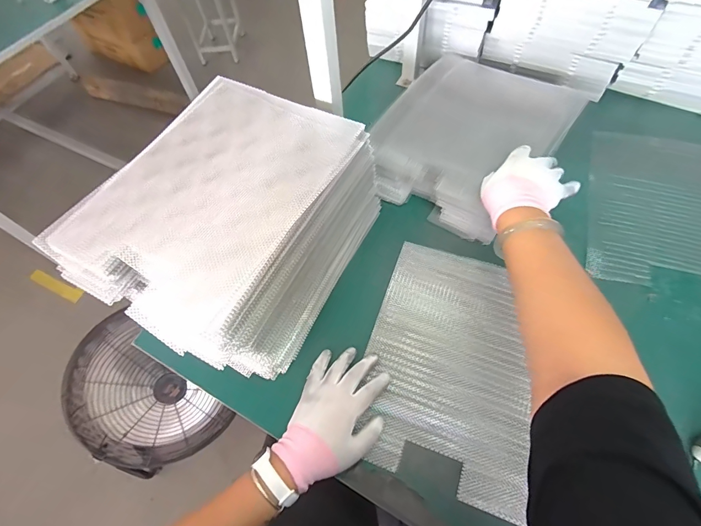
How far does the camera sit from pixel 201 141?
500 mm

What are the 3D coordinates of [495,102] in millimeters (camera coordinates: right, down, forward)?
(266, -296, 673)

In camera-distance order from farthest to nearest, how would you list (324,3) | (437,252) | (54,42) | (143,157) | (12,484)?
(54,42) → (12,484) → (437,252) → (143,157) → (324,3)

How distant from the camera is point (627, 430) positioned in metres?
0.236

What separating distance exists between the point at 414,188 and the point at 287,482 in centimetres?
48.3

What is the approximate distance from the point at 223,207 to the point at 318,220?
4.61 inches

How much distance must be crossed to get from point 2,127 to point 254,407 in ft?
7.356

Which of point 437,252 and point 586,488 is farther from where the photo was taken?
point 437,252

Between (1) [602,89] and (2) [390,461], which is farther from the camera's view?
(1) [602,89]

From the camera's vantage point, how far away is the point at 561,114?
0.632 meters

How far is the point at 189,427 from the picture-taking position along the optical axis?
999 mm

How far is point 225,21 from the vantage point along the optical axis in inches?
80.68

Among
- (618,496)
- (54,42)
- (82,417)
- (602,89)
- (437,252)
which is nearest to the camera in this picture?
(618,496)

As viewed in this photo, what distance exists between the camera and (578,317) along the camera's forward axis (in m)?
0.331

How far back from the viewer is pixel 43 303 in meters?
1.737

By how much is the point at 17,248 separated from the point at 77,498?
3.981 ft

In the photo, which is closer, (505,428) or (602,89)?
(505,428)

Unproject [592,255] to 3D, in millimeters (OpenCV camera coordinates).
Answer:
(385, -12, 581)

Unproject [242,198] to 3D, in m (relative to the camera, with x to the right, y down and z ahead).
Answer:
(-0.134, -0.079, 0.452)

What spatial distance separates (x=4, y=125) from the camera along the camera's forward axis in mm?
1826

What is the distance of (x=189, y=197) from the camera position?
1.485 feet

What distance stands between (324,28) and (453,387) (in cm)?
49.8

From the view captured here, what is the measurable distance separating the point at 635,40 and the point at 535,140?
9.90 inches
